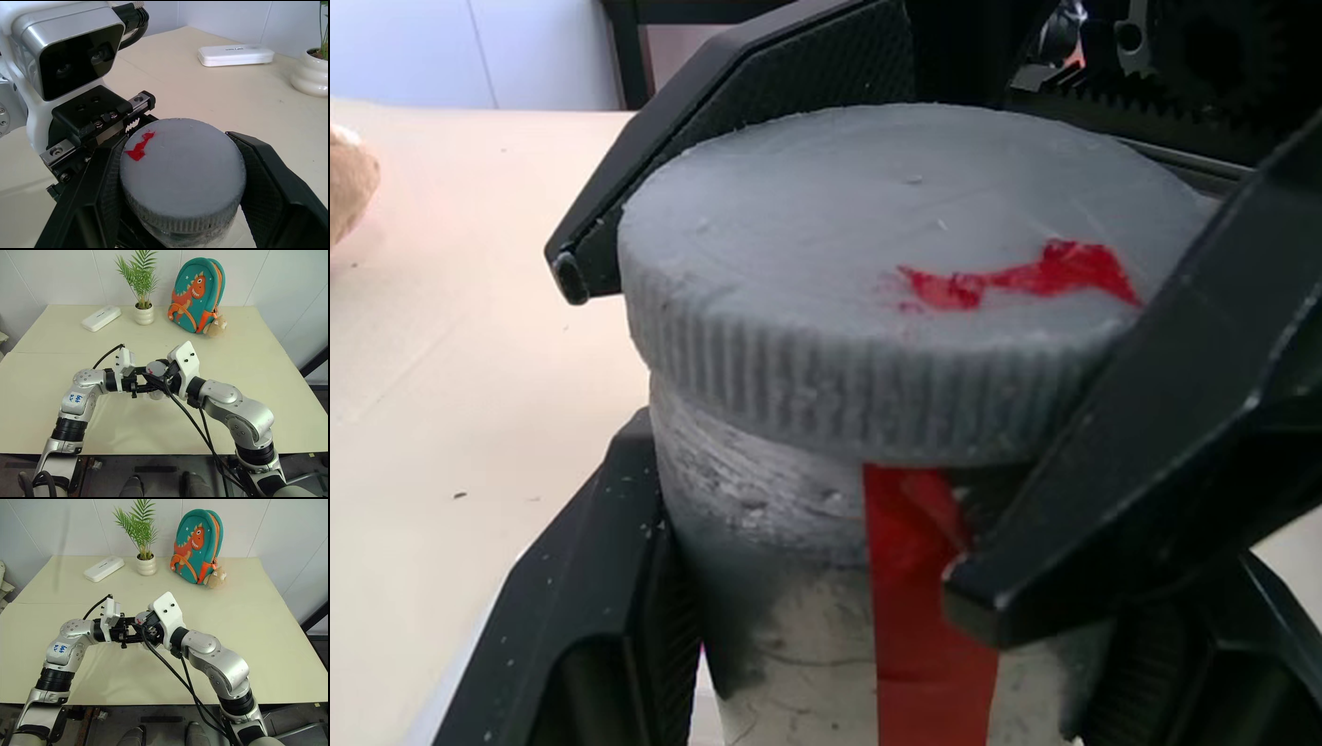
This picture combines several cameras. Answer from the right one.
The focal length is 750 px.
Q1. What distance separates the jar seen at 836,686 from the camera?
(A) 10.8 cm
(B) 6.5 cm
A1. (B)

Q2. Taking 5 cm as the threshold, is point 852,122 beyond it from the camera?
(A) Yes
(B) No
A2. (A)

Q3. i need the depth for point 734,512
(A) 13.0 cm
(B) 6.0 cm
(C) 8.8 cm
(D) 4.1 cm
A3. (B)

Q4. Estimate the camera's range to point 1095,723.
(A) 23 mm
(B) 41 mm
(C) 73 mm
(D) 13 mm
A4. (C)

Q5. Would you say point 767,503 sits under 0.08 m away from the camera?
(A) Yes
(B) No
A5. (A)

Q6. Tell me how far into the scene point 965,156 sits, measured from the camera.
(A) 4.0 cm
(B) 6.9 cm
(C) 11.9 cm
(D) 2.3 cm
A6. (B)

